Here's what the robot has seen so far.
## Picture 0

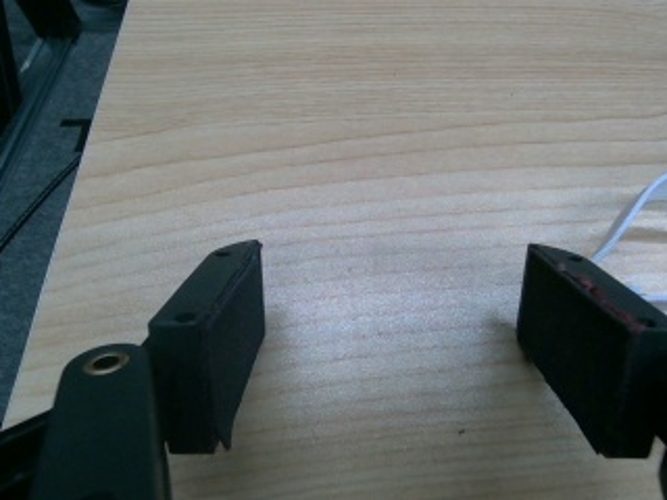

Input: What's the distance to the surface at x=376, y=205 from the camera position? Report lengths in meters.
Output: 0.125 m
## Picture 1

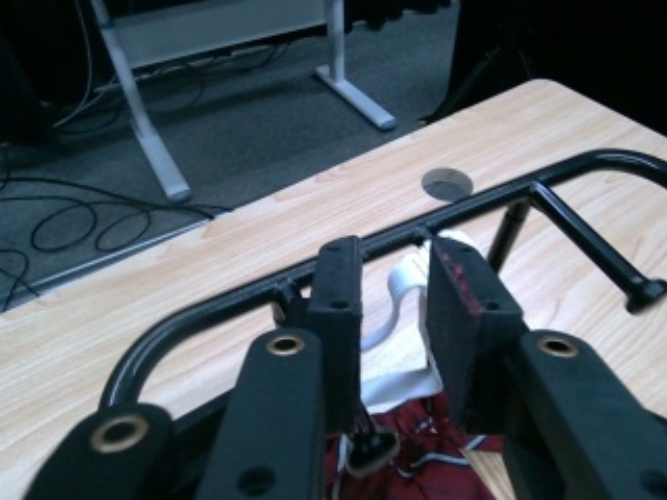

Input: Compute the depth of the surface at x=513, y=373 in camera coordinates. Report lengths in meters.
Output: 0.069 m
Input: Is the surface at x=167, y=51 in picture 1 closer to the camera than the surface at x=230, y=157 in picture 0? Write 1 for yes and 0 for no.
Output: 0
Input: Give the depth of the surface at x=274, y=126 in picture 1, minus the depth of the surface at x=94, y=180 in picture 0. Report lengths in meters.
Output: 1.504 m
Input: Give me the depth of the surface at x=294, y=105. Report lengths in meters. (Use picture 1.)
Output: 1.724 m
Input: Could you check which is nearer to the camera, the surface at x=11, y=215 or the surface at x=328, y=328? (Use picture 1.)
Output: The surface at x=328, y=328
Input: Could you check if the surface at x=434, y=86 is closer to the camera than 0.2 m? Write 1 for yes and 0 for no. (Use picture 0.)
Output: 1
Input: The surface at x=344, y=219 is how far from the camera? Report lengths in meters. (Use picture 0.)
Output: 0.123 m
